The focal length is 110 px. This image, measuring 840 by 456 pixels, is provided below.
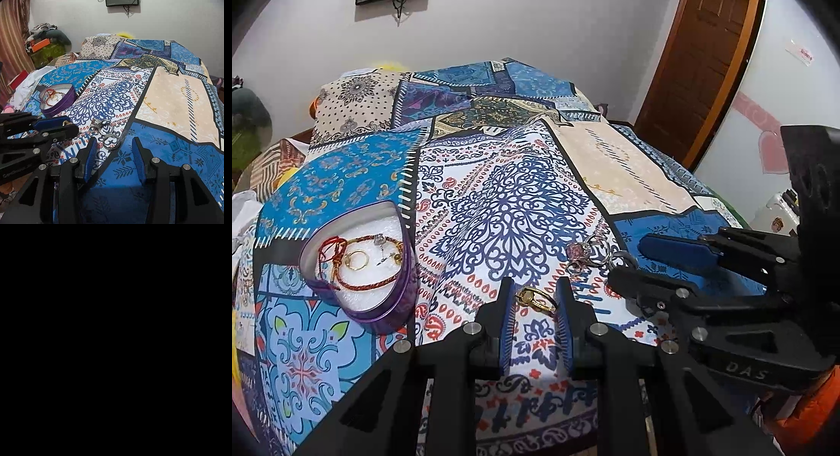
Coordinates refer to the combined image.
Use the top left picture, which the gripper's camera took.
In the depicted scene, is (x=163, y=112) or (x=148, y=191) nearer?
(x=148, y=191)

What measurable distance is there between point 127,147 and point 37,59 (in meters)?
1.836

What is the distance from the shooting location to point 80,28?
116.2 cm

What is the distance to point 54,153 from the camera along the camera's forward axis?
0.368 ft

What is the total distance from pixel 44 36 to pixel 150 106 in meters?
1.709

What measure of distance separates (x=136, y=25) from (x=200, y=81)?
48.76 inches

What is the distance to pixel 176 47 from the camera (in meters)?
0.505

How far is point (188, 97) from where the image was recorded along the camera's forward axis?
0.197 m

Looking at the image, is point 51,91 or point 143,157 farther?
point 51,91

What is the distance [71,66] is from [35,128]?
0.317m

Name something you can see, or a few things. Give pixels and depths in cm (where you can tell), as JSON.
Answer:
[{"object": "silver band", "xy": [111, 141]}, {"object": "patchwork bedspread", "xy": [177, 96], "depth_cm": 19.5}]

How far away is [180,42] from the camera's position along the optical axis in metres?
0.933

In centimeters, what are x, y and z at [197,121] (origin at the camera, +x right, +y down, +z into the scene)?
(15.7, 1.7, 14.7)

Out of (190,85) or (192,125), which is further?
(190,85)

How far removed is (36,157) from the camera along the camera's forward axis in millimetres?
69

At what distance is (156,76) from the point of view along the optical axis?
219 mm

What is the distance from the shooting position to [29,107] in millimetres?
247

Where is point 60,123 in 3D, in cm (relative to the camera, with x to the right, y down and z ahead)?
(-7.5, 1.6, 14.1)
